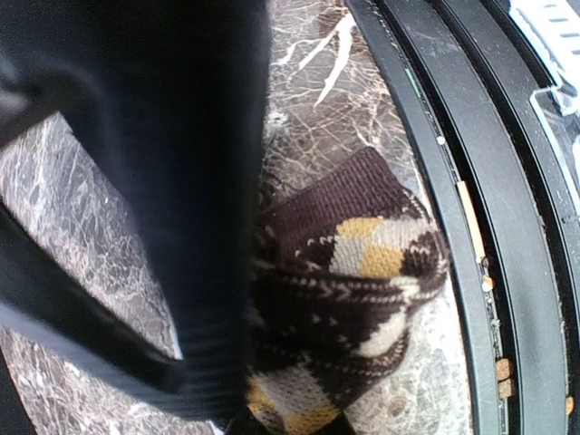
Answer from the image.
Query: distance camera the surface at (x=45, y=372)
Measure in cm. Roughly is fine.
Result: approximately 15cm
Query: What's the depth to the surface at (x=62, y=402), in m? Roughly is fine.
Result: approximately 0.14m
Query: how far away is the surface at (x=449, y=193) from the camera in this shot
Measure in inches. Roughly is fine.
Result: approximately 4in
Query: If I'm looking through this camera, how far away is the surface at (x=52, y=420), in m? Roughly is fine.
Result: approximately 0.14m
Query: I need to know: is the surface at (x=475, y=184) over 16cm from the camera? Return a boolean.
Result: false
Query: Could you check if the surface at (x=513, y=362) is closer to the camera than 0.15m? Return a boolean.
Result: true
